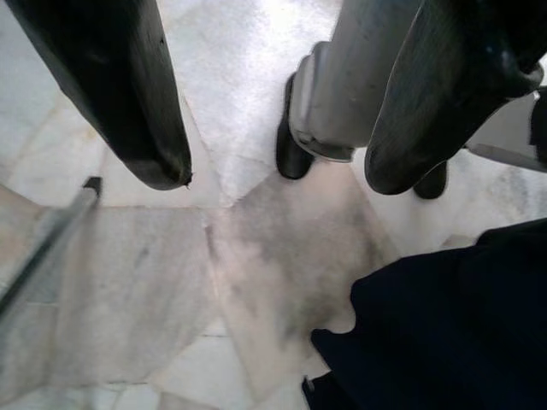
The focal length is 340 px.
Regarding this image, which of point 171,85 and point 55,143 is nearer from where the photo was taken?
point 171,85

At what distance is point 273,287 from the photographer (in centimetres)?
62.2

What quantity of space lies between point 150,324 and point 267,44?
54.5 cm

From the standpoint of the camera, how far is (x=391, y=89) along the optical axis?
8.5 cm

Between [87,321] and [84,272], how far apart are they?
8.7 cm

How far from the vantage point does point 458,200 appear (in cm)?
64.6

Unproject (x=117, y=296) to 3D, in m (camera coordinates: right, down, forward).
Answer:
(-0.274, 0.153, 0.605)

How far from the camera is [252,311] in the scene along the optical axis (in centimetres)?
62.1

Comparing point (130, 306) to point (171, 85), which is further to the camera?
point (130, 306)

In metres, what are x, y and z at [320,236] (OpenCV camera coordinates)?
(0.087, 0.047, 0.627)

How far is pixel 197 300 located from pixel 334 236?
0.895 feet

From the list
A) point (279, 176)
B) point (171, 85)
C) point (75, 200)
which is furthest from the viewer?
point (279, 176)

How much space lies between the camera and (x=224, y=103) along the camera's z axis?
2.008ft

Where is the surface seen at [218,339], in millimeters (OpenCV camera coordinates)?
(-98, 233, 617)

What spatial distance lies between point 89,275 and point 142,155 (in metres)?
0.615

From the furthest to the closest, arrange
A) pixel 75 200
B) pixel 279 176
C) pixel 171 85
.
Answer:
1. pixel 279 176
2. pixel 75 200
3. pixel 171 85

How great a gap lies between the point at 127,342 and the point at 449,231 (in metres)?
0.623

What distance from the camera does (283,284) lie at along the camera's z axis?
24.54 inches

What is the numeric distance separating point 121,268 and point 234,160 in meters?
0.277

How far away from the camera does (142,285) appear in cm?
60.8

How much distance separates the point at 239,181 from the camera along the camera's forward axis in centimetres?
61.8

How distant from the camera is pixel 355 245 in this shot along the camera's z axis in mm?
630
